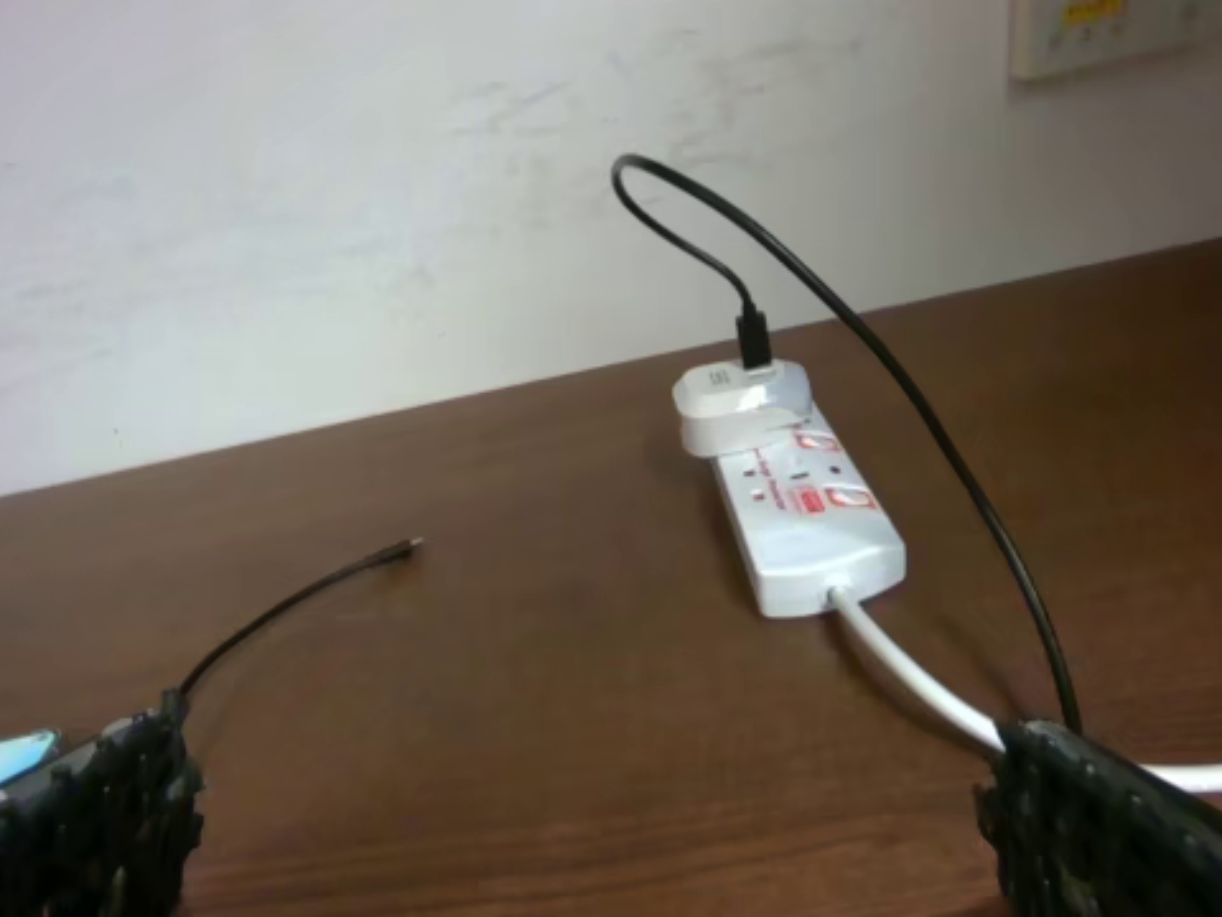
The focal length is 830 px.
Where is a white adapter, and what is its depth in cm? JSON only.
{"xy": [739, 403], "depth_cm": 41.7}
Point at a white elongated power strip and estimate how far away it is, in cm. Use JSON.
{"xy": [818, 538], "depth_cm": 35.3}
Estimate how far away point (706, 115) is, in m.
0.545
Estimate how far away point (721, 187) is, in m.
0.567
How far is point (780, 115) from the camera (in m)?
0.547
